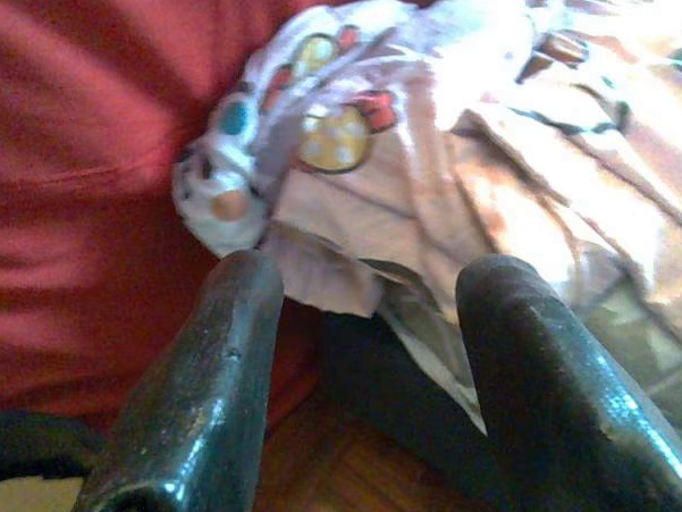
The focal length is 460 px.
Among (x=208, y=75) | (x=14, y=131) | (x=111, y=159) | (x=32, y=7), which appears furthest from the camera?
(x=208, y=75)

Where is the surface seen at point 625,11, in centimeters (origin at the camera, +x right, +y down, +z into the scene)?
(34.2, -29.3, 54.3)

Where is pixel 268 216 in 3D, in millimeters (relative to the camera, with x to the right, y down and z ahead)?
(-57, -31, 352)

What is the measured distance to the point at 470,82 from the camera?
328mm

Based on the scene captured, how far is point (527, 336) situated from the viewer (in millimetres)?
72

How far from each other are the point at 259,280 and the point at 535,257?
0.233m

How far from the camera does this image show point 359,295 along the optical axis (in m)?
0.388

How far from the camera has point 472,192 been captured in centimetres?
30.6

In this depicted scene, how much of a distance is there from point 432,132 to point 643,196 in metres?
0.144

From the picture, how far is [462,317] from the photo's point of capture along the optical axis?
10.4cm

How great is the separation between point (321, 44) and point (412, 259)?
188 millimetres

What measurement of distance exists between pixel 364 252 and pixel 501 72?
18.2 centimetres

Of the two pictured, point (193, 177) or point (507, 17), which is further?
point (507, 17)

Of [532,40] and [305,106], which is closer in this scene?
[305,106]

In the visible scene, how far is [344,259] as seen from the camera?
364 mm

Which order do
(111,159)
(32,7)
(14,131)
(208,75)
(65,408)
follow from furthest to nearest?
(65,408) > (208,75) > (111,159) > (14,131) > (32,7)

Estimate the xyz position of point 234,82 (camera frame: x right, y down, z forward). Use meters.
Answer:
(-0.087, -0.140, 0.364)

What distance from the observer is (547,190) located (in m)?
0.296

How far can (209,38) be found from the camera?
0.327m

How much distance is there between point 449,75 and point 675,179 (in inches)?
6.53

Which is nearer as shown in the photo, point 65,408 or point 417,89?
point 417,89

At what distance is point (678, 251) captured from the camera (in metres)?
0.288
